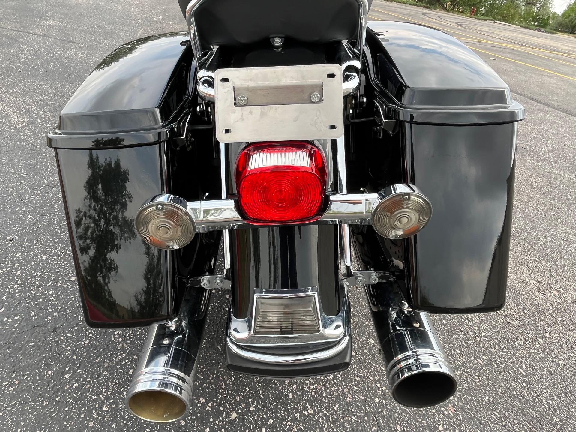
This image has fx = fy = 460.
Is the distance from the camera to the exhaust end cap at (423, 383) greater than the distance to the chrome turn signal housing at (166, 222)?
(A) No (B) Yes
(B)
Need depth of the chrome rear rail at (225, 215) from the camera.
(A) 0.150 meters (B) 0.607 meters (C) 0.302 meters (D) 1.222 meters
(B)
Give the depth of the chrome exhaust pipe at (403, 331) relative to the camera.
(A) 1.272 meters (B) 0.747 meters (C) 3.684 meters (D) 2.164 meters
(B)
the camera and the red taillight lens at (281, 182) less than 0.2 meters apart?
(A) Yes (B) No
(B)
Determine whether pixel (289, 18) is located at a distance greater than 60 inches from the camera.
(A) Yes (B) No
(B)
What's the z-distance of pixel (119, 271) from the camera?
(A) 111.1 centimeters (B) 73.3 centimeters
(B)
